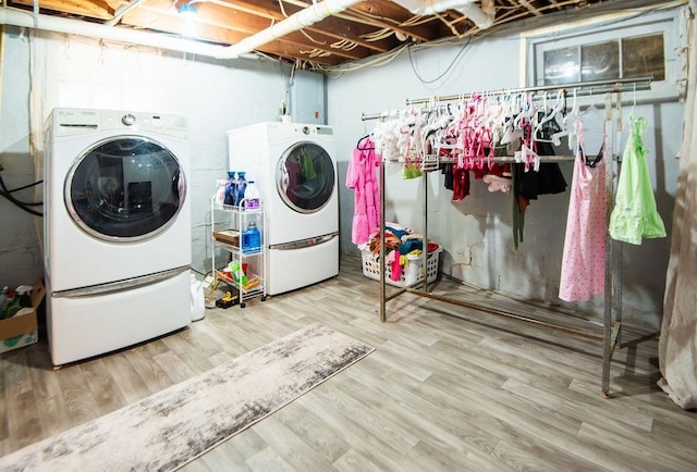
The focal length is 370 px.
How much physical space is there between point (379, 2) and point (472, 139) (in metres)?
1.47

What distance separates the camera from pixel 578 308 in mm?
2869

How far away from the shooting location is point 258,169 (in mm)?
3242

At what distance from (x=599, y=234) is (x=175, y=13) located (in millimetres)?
3338

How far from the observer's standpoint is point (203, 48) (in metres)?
3.29

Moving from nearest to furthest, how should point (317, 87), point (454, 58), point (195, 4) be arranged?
1. point (195, 4)
2. point (454, 58)
3. point (317, 87)

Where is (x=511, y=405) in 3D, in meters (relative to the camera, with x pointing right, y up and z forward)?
(0.80, -0.83, 1.80)

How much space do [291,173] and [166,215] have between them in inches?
46.2

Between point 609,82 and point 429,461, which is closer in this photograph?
point 429,461

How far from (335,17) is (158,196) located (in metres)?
2.10

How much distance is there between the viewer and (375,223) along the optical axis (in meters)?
3.34

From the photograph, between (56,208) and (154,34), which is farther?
(154,34)

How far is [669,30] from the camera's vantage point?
2361mm

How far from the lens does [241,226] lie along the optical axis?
3035 mm

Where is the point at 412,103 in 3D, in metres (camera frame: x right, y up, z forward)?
(0.47, 0.98, 2.72)

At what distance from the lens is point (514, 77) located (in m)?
3.00

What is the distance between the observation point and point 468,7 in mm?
2539

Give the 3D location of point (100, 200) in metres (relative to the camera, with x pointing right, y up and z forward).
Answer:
(-1.49, 0.21, 2.20)

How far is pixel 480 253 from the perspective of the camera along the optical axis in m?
3.41

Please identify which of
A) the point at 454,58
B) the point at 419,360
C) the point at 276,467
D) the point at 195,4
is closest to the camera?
the point at 276,467

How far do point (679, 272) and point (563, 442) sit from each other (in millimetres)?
1059

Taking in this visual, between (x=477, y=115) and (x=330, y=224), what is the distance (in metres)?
1.87
